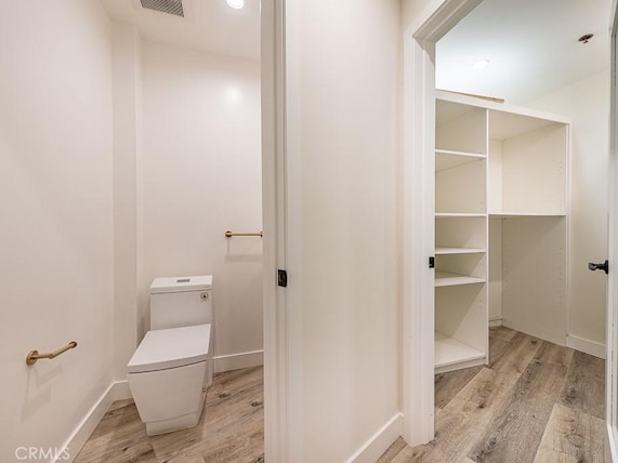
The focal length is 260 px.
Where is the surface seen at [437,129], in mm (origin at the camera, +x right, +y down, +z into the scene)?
(1197, -944, 2353)

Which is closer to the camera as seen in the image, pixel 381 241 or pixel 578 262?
pixel 381 241

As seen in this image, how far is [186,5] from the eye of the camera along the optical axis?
1.66 m

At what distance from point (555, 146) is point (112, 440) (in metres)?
3.97

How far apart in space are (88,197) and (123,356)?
1.08 meters

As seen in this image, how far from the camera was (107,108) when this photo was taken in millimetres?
1735

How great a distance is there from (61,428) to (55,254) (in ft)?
2.64

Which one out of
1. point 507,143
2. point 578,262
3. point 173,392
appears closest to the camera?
point 173,392

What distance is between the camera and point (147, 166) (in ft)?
6.56

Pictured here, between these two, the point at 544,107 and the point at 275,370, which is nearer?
the point at 275,370

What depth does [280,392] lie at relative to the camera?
90 cm

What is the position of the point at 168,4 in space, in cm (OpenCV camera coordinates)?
(-87, -141, 166)

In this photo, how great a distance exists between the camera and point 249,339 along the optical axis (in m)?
2.20

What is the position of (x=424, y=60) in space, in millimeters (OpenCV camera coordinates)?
(577, -848, 1263)

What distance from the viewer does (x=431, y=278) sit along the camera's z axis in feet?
4.26

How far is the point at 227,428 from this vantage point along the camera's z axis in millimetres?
1497

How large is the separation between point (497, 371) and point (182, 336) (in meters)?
2.30

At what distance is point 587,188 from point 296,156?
283 cm

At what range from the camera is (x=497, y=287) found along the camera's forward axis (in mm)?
2787

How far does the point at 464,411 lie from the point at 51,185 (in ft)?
8.20

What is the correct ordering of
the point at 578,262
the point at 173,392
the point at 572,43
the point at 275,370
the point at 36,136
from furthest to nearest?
the point at 578,262 > the point at 572,43 > the point at 173,392 > the point at 36,136 > the point at 275,370

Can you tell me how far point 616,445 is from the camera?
2.88ft

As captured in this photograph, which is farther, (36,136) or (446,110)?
(446,110)
